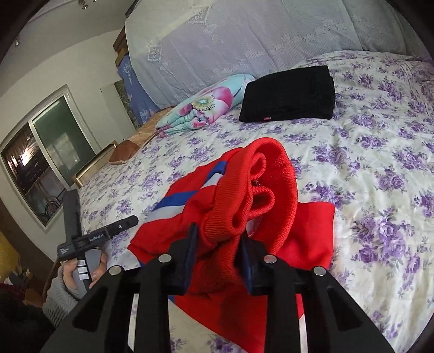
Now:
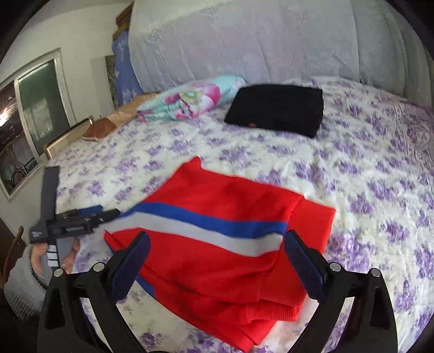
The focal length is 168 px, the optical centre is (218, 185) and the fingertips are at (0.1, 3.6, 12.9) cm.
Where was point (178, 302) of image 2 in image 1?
[197, 305]
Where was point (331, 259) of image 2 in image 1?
[362, 248]
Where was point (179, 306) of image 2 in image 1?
[198, 310]
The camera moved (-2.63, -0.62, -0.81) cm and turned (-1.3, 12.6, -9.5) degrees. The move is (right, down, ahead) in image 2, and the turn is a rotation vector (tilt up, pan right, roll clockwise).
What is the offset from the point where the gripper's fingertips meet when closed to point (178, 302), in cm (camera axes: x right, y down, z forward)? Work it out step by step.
Match in image 1: (197, 305)
Lens distortion: large, but it mostly cancels out here
Without the rotation = (197, 305) rotated by (1.3, -12.6, 9.5) degrees = (138, 299)
Parallax in x = 138 - 178 = -40 px
Pixels from centre = 138 - 218 = -80 px
Depth = (focal length · move right - pixels from centre · move ahead) / parallax = (168 · (-2.63) - (-80) · (-0.81)) / (-40) = (-441.84 - 64.8) / (-40) = -506.64 / (-40) = 12.7 cm
Right of the camera ≈ -3.8 cm
Down from the camera ≈ 11.0 cm
From the fingertips = (right, down, depth) - fingertips = (-3.8, 11.0, 12.7) - (0.1, 3.6, 12.9) = (-3.9, 7.4, -0.2) cm
Between the fingers? no
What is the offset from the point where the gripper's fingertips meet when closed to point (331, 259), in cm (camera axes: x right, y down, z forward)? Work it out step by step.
Match in image 1: (362, 248)
Lens distortion: too large to triangulate
Estimated depth ≈ 13.7 cm
Right of the camera ≈ 12.3 cm
Down from the camera ≈ 8.0 cm
From the fingertips = (right, down, depth) - fingertips = (12.3, 8.0, 13.7) - (0.1, 3.6, 12.9) = (12.2, 4.4, 0.8) cm
Between the fingers? no
